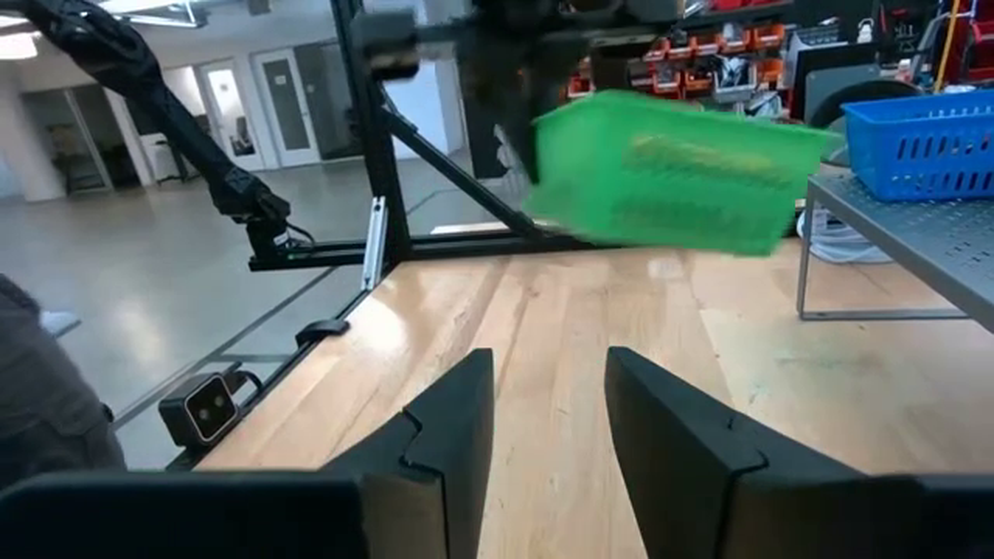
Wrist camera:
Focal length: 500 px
How far forward is the blue basket at pixel (920,138), measured from the fingertips along where the gripper points (mm)? No need to be exact. Say it as you would aloud.
two hundred fifty millimetres

What vertical offset, in the gripper frame, lies between the blue basket at pixel (920,138) and the gripper's approach axis (mm)? No need to be exact. Say it as you would aloud.
up: twenty-eight millimetres

How much approach distance remains between the fingertips and the green basket at pixel (663,173) (mm)? No need to be exact. Say it as you would aloud.
one hundred twelve millimetres

Does the green basket at pixel (663,173) appear on the left or right relative to the tool tip?
right

left or right of the jaws: the blue basket at pixel (920,138)
right

